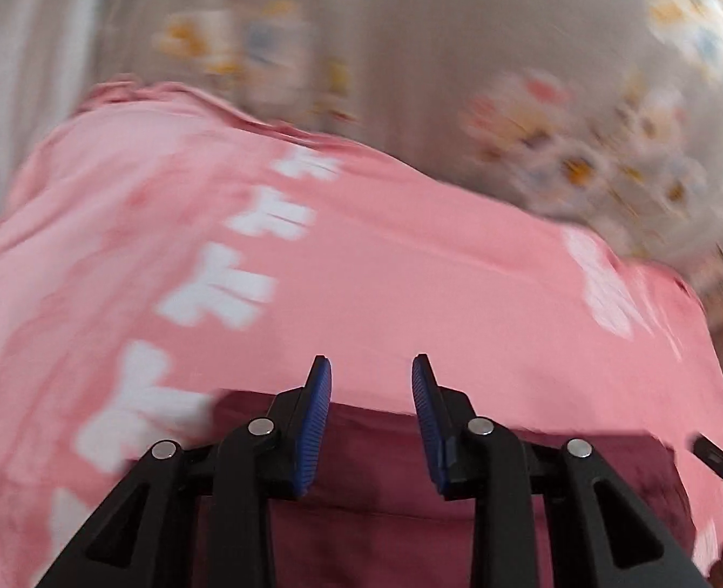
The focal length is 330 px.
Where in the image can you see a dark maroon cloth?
(371,521)

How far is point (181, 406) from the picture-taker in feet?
0.70

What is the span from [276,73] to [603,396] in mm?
688

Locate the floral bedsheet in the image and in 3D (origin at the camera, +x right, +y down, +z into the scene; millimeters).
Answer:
[479, 34], at (173, -379, 356)

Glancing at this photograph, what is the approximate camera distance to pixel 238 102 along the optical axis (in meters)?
0.50

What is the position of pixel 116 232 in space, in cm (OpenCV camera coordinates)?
(-28.7, -6.7, 30.6)

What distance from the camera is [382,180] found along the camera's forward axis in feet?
1.76

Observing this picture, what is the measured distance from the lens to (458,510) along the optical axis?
188mm

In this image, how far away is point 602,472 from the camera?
5.2 centimetres

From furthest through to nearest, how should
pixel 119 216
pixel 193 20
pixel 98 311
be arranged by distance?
pixel 193 20
pixel 119 216
pixel 98 311

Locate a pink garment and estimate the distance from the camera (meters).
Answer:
[398,272], 0.408 meters

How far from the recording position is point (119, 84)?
389 millimetres

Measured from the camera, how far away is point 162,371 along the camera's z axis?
0.23m

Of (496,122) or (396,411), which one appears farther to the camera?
(496,122)

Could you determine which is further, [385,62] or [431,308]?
[385,62]

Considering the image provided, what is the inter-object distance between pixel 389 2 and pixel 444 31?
94mm

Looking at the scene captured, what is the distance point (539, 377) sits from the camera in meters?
0.33

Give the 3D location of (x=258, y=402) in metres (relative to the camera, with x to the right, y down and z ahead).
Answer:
(-0.077, 0.082, 0.233)

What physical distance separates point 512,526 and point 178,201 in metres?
0.43

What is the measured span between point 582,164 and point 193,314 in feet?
2.19
